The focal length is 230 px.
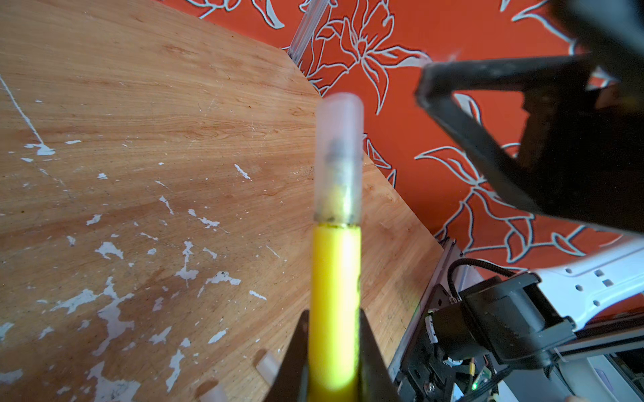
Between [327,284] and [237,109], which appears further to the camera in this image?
[237,109]

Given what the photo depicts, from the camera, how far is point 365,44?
2.100ft

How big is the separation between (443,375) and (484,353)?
0.059m

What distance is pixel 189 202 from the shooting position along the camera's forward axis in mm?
245

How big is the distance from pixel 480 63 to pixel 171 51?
46.8 cm

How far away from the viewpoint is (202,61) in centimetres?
41.5

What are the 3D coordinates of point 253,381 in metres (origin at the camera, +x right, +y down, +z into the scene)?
(-0.061, 0.145, 0.187)

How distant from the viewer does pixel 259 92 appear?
0.469 meters

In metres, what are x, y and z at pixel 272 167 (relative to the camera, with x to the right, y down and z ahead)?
(-0.087, -0.039, 0.356)

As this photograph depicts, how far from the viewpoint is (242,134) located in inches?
14.22

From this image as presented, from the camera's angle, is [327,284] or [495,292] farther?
[495,292]

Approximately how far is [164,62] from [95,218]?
274mm

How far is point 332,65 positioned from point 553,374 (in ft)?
2.977

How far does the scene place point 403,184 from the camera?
2.143 ft

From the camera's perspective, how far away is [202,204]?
25.2 centimetres

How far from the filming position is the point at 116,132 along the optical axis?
243 mm

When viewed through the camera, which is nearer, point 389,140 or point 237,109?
point 237,109
